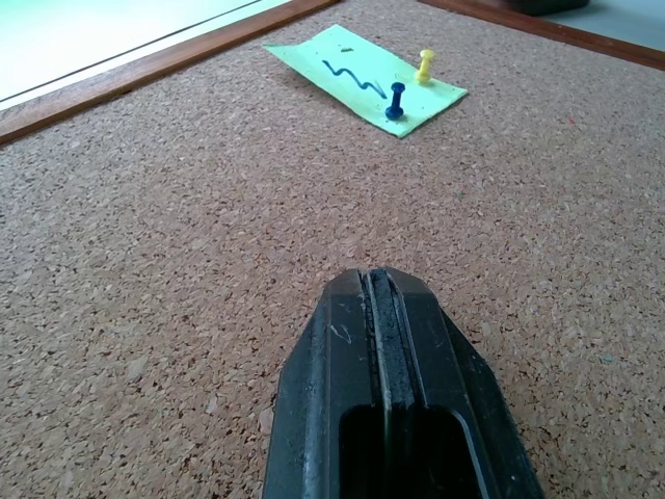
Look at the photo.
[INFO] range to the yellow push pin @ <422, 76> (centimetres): 18.7
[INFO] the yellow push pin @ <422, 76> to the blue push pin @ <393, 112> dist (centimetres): 3.5
